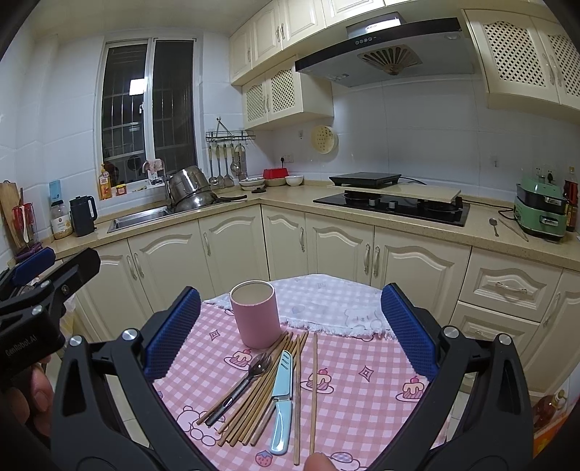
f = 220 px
Q: Which of pixel (413, 162) and pixel (188, 164) is the camera farther from? Reply in plain English.
A: In this photo, of pixel (413, 162) and pixel (188, 164), the more distant one is pixel (188, 164).
Q: whats closer to the camera pixel (379, 305) or pixel (430, 195)
Reply in plain English.
A: Of the two, pixel (379, 305) and pixel (430, 195), the one nearest the camera is pixel (379, 305).
Q: Compute the depth of pixel (177, 202) in camera coordinates. (Unit: millimetres) Reply in plain English.
A: In camera coordinates, pixel (177, 202) has a depth of 1359 mm.
